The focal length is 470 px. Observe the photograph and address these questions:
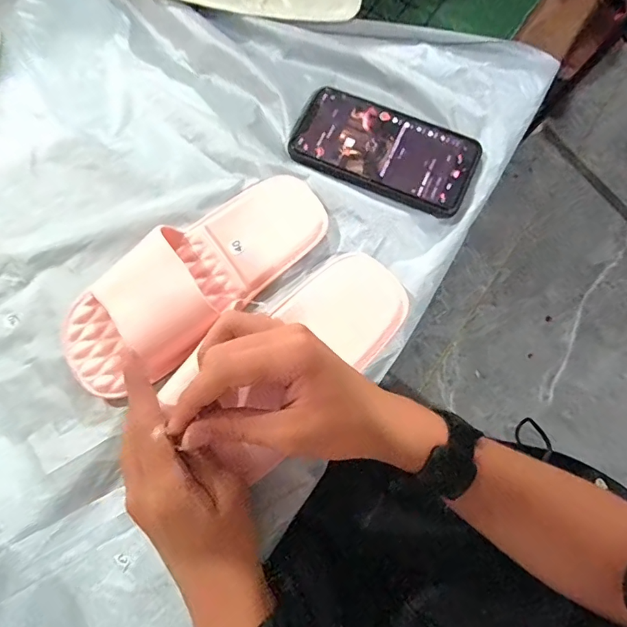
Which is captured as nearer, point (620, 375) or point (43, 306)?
point (43, 306)

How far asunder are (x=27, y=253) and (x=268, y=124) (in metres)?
0.238

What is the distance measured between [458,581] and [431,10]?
0.536 meters

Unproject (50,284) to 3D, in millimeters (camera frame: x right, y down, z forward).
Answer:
(-223, -24, 413)

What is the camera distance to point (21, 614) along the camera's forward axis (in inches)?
13.11

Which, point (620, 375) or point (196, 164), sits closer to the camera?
point (196, 164)

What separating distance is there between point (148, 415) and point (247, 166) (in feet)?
0.787

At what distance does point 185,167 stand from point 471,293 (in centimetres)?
80.6

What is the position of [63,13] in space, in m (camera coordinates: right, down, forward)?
(-0.256, -0.309, 0.509)

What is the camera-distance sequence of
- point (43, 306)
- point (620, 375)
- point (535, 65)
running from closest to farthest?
point (43, 306)
point (535, 65)
point (620, 375)

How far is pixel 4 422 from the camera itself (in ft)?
1.239

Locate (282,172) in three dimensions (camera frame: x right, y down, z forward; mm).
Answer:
(-27, -123, 418)

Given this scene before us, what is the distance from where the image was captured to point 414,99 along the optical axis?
17.16 inches

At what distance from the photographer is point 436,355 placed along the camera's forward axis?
41.26 inches

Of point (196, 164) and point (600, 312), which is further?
point (600, 312)

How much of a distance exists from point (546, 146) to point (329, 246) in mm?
1026

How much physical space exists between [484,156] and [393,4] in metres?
0.192

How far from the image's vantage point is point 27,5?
51.6 cm

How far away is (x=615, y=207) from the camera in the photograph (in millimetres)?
1129

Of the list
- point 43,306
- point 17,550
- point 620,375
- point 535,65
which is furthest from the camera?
point 620,375

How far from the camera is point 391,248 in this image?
0.400 meters

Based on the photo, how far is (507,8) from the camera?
0.481 meters

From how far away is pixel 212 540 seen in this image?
0.942 ft
